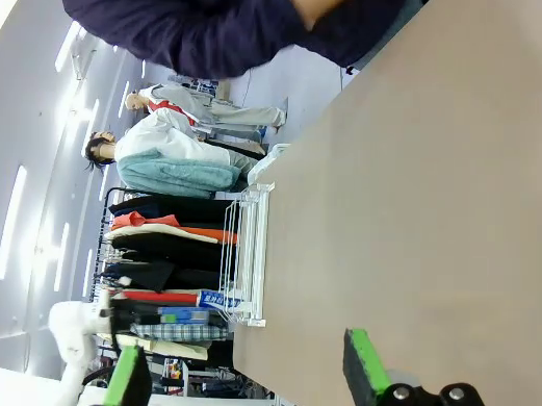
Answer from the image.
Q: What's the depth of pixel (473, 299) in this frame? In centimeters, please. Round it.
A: 34 cm
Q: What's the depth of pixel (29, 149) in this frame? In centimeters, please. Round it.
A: 338 cm
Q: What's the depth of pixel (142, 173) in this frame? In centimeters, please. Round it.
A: 215 cm
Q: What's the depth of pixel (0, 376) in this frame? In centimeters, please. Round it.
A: 166 cm
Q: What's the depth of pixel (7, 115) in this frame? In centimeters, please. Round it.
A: 288 cm
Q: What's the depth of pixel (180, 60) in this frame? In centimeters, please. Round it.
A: 61 cm
